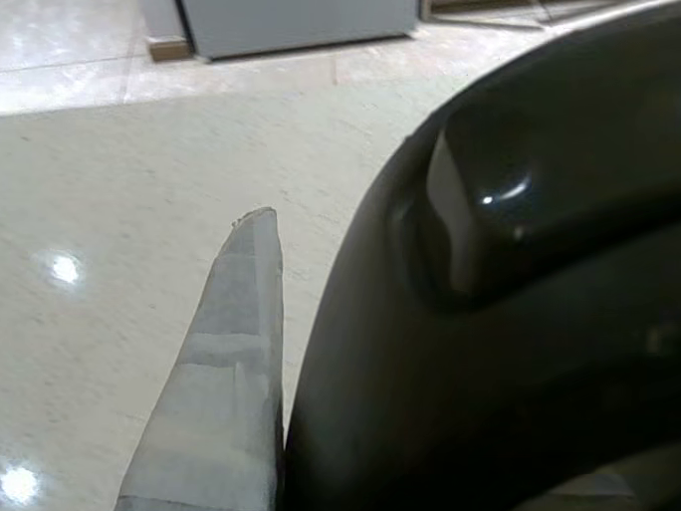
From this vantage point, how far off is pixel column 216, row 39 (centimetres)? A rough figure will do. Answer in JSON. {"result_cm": 162}
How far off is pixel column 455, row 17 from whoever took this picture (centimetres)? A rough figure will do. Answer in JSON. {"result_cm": 171}
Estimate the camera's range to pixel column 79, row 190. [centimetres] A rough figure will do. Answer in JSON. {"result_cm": 47}
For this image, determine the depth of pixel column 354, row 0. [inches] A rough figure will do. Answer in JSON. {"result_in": 60}
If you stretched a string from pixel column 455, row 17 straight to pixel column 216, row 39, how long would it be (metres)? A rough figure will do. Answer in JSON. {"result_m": 0.62}
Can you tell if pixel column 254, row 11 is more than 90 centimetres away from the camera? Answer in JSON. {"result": true}
